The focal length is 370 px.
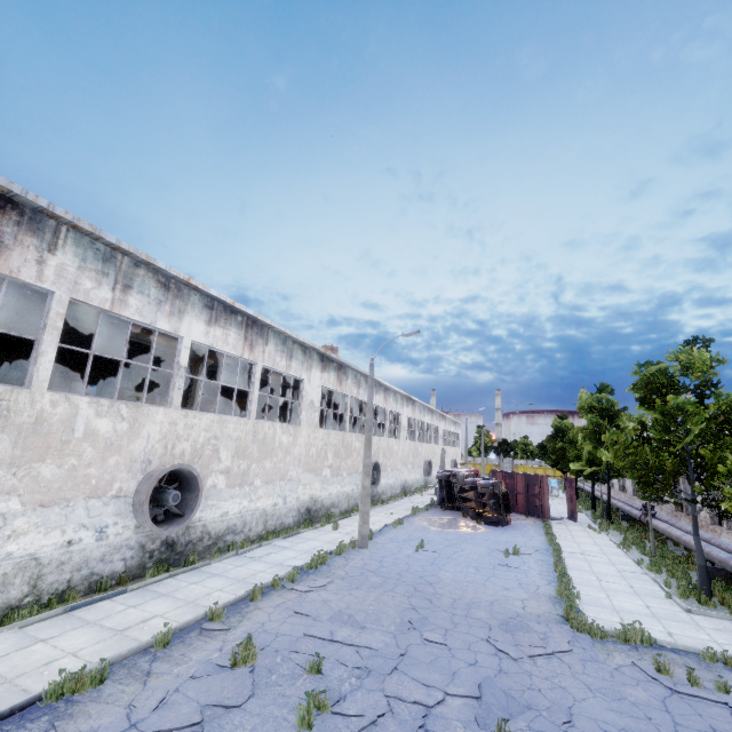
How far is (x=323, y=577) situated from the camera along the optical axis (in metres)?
12.6

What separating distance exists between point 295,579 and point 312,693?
237 inches

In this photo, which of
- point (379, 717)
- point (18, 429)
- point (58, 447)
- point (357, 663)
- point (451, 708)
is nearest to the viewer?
point (379, 717)

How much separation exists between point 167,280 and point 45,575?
30.0 feet

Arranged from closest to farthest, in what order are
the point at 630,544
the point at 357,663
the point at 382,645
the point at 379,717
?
the point at 379,717 < the point at 357,663 < the point at 382,645 < the point at 630,544

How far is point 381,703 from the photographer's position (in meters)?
6.40

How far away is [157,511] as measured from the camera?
11.8m

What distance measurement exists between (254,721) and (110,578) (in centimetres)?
756

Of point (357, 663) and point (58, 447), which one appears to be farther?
point (58, 447)

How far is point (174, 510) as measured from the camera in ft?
41.3

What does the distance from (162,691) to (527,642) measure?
26.2 feet

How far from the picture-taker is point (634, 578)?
47.2 feet

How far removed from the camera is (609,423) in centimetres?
2703

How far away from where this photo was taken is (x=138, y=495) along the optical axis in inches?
449

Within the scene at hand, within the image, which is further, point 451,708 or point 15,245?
point 15,245

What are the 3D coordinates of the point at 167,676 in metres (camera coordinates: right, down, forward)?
(-3.75, 5.87, 6.92)

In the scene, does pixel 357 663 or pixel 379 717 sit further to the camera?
pixel 357 663

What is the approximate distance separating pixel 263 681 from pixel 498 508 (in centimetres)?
2009

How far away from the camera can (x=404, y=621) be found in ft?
31.2

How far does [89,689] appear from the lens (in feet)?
21.2

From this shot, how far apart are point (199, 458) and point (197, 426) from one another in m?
1.22

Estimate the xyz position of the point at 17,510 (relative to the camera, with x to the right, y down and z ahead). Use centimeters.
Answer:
(-844, 351, 887)

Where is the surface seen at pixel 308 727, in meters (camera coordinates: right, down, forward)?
(-0.92, 5.74, 5.80)
